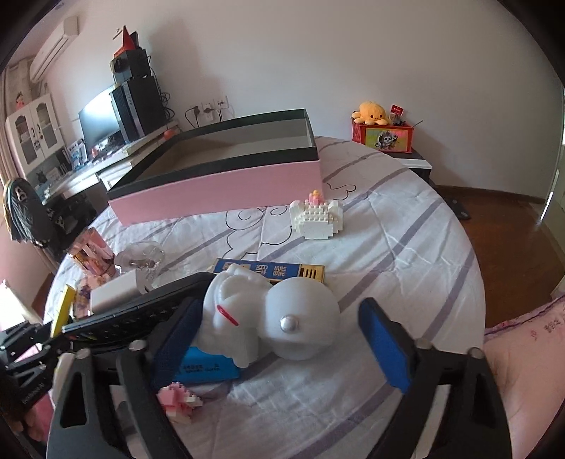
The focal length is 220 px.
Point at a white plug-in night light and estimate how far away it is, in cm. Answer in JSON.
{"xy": [275, 324], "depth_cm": 9.6}
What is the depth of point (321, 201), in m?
0.170
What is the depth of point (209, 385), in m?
0.104
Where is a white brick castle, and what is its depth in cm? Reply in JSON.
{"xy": [315, 215], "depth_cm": 16.8}
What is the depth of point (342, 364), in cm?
10.3
